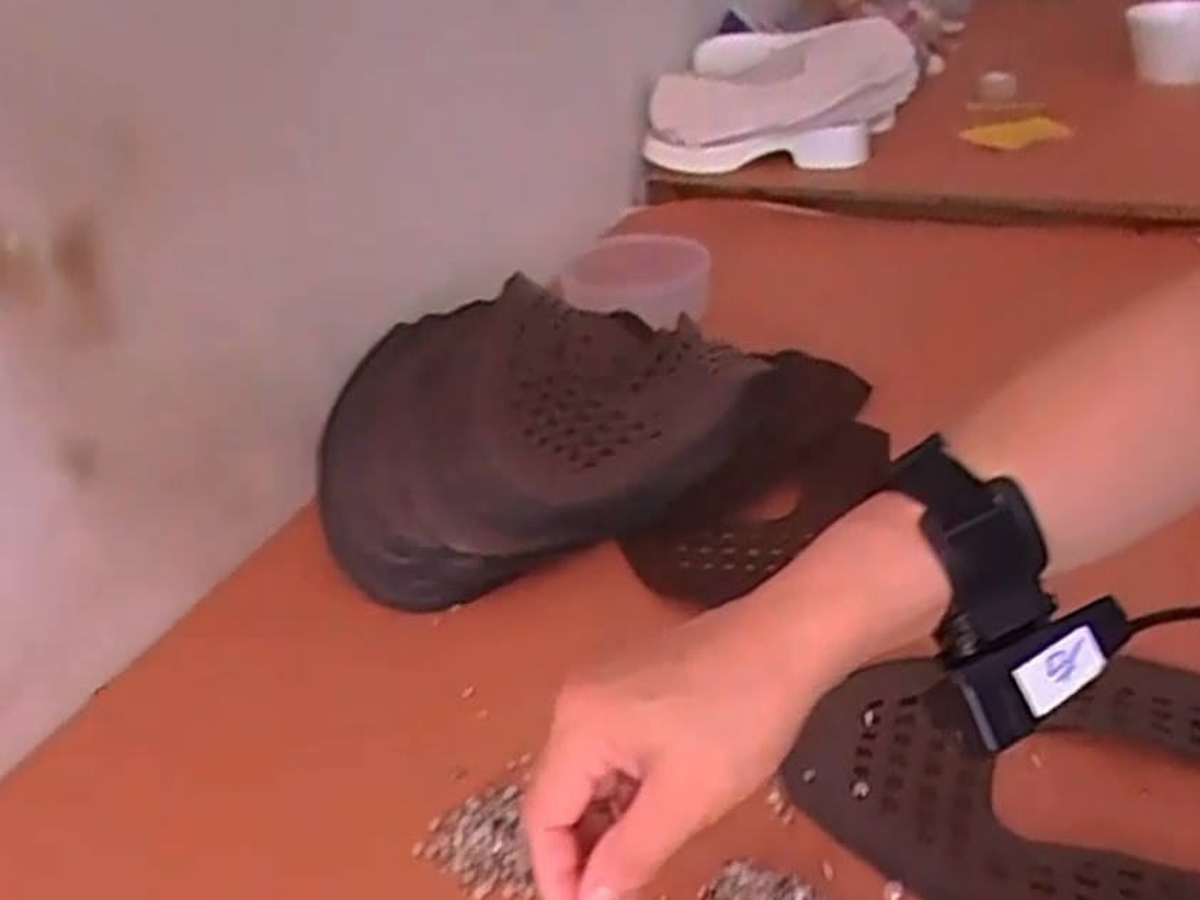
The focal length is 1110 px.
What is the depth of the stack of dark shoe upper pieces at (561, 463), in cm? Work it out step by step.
Opposite edges: (338, 560), (858, 374)
Physical size ≈ 34.5 cm
Size in pixels = √((858 - 338)² + (560 - 374)²) = 552 px
Distance from the camera = focal length × physical size / size in pixels = 1110 × 34.5 / 552 = 69.4 cm
